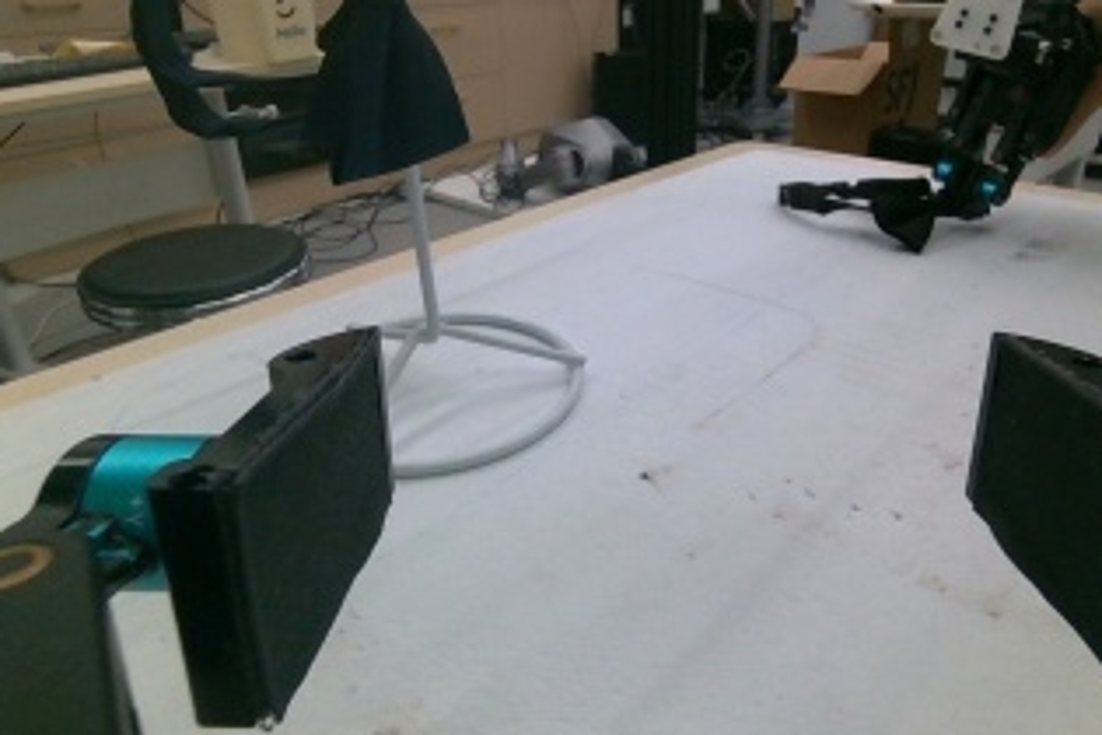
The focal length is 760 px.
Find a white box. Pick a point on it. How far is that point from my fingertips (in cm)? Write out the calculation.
Where the fingertips would meet: pixel (670, 385), depth: about 11.4 cm
White box: pixel (264, 12), depth: about 141.3 cm
Forward = object depth - fingertip depth = 141.3 - 11.4 = 129.9 cm
Right of the fingertips: about -64.9 cm
Down from the fingertips: about -61.2 cm
Total distance = sqrt(forward^2 + right^2 + down^2) = sqrt(129.9^2 + (-64.9)^2 + (-61.2)^2) = 157.6 cm
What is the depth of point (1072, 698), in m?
0.197
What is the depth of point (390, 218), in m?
2.615
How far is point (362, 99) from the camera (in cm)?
21.6
